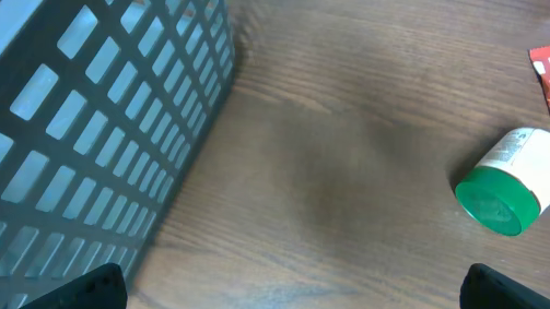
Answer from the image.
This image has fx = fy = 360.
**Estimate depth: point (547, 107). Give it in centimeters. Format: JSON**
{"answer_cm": 37.4}

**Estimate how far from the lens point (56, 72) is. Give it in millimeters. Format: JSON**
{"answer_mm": 172}

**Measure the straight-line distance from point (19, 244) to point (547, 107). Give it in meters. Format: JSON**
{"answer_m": 0.480}

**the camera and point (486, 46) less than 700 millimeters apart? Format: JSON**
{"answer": true}

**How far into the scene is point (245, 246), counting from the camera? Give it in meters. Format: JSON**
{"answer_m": 0.361}

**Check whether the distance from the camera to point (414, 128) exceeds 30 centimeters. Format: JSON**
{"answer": true}

